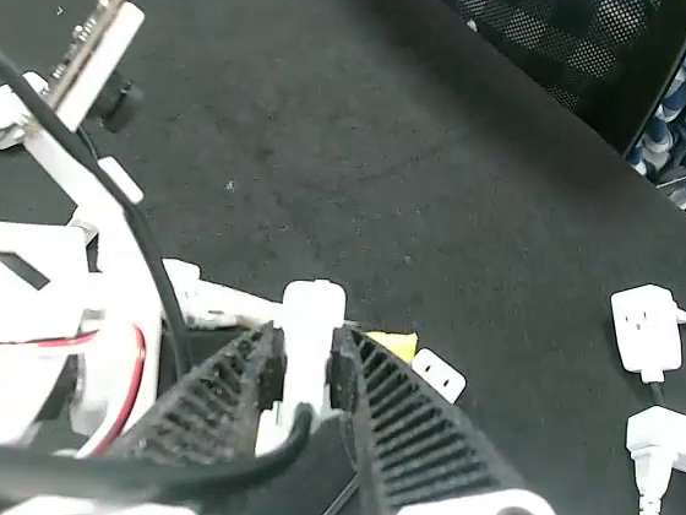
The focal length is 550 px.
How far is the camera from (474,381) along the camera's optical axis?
303mm

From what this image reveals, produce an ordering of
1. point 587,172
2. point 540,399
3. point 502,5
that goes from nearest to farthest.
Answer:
point 540,399
point 587,172
point 502,5

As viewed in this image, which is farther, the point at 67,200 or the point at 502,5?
the point at 502,5

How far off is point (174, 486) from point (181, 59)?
37.6 centimetres

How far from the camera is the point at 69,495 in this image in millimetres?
74

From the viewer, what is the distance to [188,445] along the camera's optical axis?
0.089m

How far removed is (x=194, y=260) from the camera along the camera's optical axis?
0.315m

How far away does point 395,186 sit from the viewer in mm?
366

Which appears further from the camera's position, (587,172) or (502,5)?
(502,5)

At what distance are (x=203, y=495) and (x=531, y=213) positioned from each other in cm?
33.2

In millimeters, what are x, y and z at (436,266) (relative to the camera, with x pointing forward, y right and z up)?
(337, 57, -6)

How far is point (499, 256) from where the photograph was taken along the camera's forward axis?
34.9 centimetres

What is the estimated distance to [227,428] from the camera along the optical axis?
0.312 ft

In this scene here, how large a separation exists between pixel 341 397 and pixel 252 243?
0.705ft

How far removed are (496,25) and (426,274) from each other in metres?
0.319

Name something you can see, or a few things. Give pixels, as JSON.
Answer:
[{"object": "small white socket block", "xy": [437, 378]}]

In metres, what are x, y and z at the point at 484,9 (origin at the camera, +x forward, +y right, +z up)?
(0.527, 0.134, 0.235)

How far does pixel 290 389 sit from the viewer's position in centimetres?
12.5
